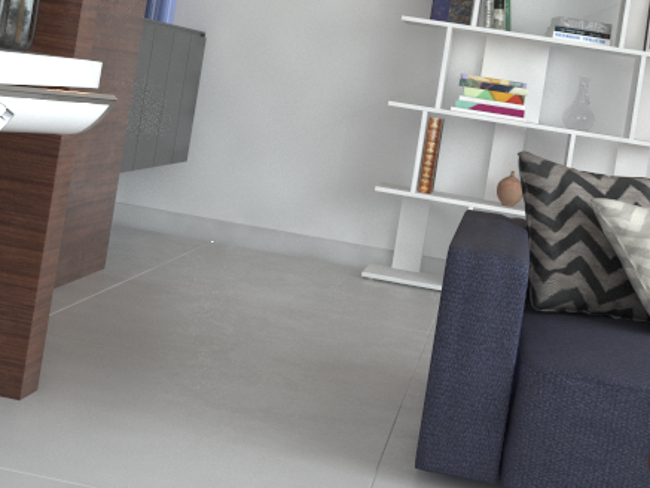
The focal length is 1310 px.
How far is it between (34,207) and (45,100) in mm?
668

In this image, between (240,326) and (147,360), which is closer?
(147,360)

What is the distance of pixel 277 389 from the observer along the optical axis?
343 cm

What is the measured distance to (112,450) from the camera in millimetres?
2718

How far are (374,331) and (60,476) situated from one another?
202 cm

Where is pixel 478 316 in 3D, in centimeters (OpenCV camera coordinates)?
(31, 14, 275)

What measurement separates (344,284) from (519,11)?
56.2 inches

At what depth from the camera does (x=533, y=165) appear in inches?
133

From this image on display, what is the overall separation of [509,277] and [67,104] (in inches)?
38.6

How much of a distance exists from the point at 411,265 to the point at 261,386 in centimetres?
239

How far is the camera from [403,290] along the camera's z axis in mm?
5371

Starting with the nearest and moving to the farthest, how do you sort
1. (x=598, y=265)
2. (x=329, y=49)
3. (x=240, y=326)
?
(x=598, y=265), (x=240, y=326), (x=329, y=49)

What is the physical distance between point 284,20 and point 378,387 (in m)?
2.55

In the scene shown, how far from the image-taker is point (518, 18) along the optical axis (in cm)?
561

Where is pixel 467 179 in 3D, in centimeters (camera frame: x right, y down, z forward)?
(62, -28, 572)

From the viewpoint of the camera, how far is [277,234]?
19.2 feet

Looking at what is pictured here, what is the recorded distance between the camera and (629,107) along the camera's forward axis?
5.46 meters

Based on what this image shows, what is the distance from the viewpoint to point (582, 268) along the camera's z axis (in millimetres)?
3315

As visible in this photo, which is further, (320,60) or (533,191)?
(320,60)

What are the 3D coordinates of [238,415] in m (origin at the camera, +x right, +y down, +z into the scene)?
(-0.20, 0.39, 3.12)

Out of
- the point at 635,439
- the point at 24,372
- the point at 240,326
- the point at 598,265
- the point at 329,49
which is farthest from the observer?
the point at 329,49

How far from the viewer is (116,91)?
4.51 metres

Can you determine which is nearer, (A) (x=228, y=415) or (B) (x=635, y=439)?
(B) (x=635, y=439)
